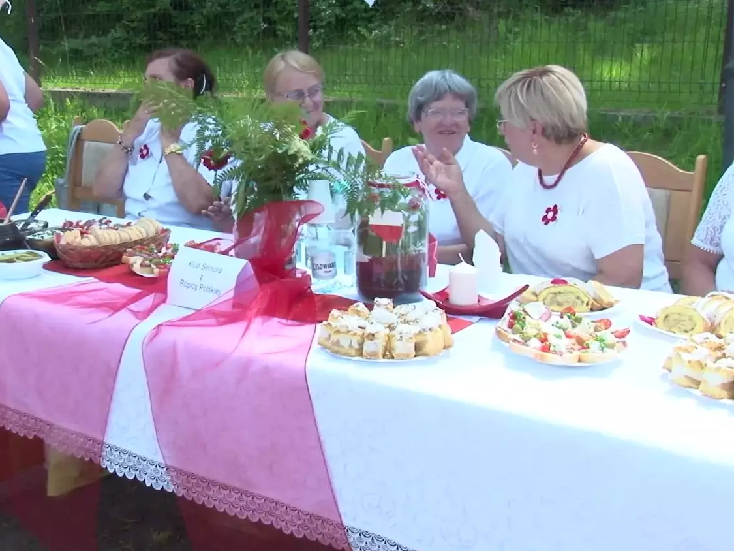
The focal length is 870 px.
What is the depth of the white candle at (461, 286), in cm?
179.3
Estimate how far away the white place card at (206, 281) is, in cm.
182.9
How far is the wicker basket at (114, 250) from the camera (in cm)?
218.0
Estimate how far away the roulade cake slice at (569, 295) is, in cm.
176.1
